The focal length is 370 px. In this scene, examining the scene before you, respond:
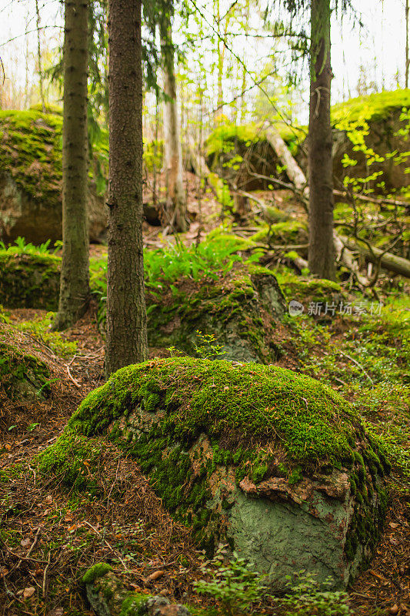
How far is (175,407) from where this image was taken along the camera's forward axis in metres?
2.73

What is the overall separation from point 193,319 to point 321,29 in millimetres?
3972

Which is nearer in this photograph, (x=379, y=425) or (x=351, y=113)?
(x=379, y=425)

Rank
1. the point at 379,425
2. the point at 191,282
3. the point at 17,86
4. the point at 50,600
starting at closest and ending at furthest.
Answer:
1. the point at 50,600
2. the point at 379,425
3. the point at 191,282
4. the point at 17,86

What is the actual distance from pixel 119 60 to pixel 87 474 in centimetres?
378

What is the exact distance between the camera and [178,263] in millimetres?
5676

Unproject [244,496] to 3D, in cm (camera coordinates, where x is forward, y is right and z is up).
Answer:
(217, 23, -110)

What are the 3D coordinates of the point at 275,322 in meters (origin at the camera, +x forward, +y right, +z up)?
(5.64, 1.07, -0.22)

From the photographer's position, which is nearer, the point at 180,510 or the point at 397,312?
the point at 180,510

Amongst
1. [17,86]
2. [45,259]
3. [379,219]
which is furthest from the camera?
[17,86]

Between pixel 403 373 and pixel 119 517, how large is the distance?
3712mm

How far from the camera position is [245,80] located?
11.0 meters

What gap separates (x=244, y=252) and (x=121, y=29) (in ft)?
18.1

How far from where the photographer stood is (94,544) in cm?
214

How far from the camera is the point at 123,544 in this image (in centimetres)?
216

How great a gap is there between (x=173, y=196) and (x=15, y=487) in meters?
10.5

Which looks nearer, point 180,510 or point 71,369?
point 180,510

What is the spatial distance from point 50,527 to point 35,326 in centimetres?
343

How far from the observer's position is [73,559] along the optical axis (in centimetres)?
207

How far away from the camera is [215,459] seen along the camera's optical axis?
7.72ft

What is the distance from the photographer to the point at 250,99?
13.6m

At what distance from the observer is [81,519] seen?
2.33m

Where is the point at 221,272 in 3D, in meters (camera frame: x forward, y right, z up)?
(5.60, 0.26, 0.53)
